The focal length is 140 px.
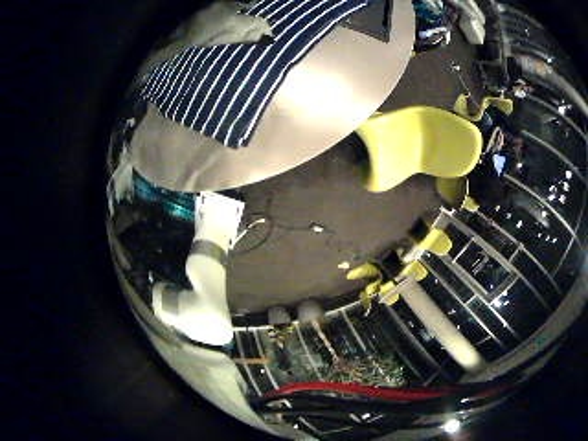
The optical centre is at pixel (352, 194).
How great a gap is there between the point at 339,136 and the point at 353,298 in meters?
4.182

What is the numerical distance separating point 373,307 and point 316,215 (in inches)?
200.57

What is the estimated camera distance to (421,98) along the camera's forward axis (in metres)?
1.202

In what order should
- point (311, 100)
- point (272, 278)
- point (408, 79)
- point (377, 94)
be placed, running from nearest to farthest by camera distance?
point (311, 100) → point (377, 94) → point (408, 79) → point (272, 278)

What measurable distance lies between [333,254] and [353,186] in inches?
41.26

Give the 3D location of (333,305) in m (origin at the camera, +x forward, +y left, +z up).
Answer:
(2.973, 0.511, -2.927)

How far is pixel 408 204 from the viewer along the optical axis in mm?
2081

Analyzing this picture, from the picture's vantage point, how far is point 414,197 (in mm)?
2053

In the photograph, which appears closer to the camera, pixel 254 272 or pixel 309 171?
pixel 309 171

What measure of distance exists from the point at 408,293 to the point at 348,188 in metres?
3.168

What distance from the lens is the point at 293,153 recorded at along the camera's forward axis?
27.3cm

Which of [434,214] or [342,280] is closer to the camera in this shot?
[342,280]

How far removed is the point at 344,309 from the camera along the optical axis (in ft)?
9.586

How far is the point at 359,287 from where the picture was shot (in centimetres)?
306.9

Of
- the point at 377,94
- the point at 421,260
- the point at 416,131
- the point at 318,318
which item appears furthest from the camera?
the point at 421,260

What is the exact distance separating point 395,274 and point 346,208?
85.11 inches

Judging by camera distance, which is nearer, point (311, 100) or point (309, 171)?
point (311, 100)

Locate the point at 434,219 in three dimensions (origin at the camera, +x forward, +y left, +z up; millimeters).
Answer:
(3050, -1997, -621)

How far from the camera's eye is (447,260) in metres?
2.777

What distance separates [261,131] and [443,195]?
5.084 ft

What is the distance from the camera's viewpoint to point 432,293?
463.4 cm

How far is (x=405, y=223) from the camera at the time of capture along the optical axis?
2.336 metres

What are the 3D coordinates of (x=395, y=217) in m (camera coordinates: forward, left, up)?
(2.085, -0.671, -0.368)
